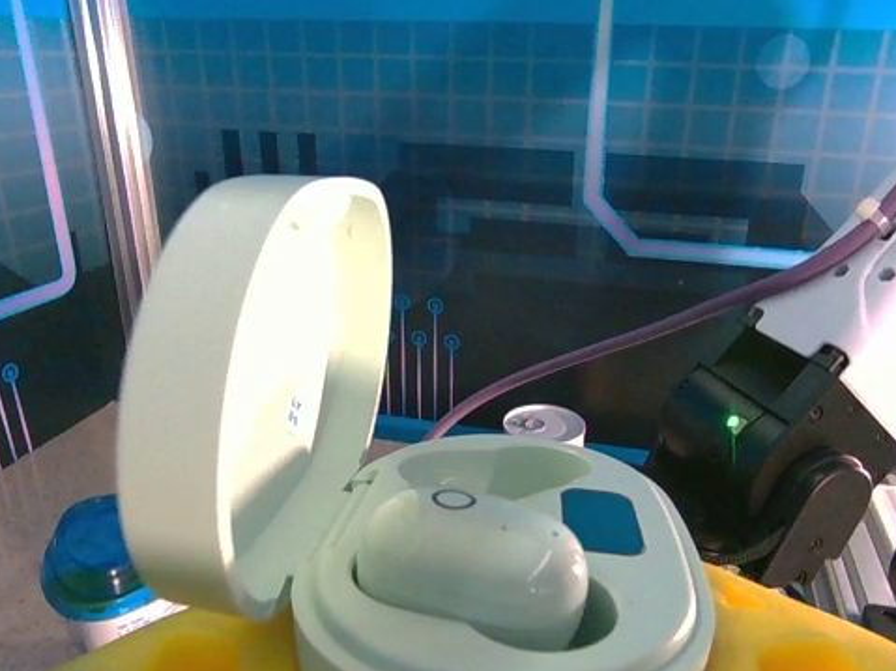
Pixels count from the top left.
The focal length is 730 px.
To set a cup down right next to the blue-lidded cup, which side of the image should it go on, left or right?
left
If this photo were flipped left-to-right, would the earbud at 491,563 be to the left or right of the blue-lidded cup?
left
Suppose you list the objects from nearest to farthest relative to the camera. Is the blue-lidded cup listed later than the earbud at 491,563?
yes
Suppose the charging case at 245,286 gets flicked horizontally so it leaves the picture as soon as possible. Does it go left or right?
left
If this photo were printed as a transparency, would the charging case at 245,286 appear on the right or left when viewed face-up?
left
